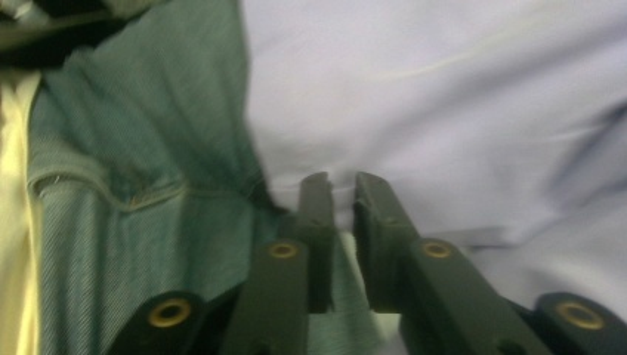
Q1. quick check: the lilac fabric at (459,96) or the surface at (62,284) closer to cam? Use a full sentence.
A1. Of the lilac fabric at (459,96) and the surface at (62,284), nearest the camera position is the lilac fabric at (459,96).

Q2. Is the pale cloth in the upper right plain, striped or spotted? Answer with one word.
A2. Plain

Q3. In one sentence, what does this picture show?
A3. A dark two-fingered gripper is positioned over a pile of fabric, with green, pale lilac and yellow cloth in view.

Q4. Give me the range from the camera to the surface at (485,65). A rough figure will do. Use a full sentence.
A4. The picture puts the surface at (485,65) at a depth of 10 cm.

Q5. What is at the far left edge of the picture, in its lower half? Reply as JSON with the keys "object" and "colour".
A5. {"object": "fabric", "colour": "yellow"}

